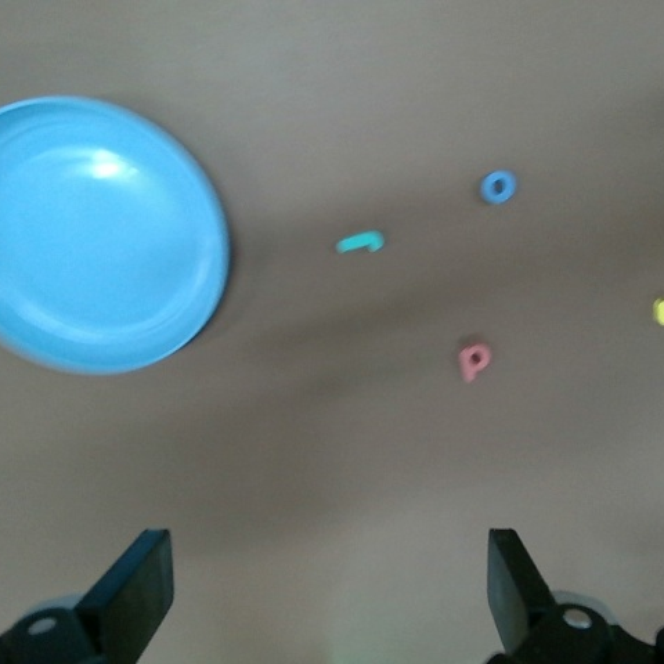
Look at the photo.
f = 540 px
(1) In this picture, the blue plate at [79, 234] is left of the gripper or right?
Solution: I'm going with left.
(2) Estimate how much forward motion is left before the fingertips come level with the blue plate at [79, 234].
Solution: Something like 242 millimetres.
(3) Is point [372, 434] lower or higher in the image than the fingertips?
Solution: Point [372, 434] is higher in the image.
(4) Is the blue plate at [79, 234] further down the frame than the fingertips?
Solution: No.
